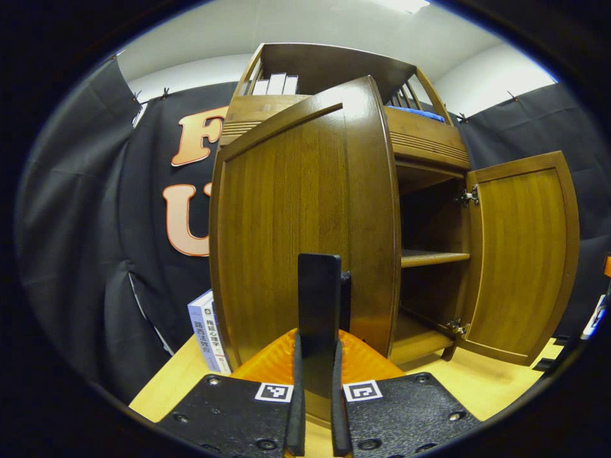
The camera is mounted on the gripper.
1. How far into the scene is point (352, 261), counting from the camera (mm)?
145
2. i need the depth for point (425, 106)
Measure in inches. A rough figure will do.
33
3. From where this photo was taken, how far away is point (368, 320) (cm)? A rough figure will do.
13
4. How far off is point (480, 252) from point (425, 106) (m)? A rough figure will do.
1.09
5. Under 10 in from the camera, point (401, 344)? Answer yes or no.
No.
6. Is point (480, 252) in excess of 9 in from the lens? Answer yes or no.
Yes.
